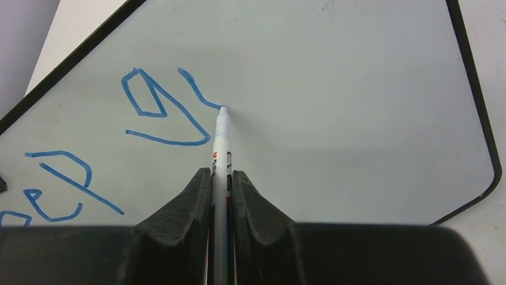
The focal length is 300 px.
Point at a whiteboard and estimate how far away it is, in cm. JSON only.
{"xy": [328, 59], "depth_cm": 18.5}
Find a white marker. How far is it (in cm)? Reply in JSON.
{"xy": [221, 149], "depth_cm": 14.6}
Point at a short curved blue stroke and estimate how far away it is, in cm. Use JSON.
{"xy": [151, 83], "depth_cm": 17.3}
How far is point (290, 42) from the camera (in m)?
0.177
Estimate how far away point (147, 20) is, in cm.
16.2
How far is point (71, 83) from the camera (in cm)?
16.4
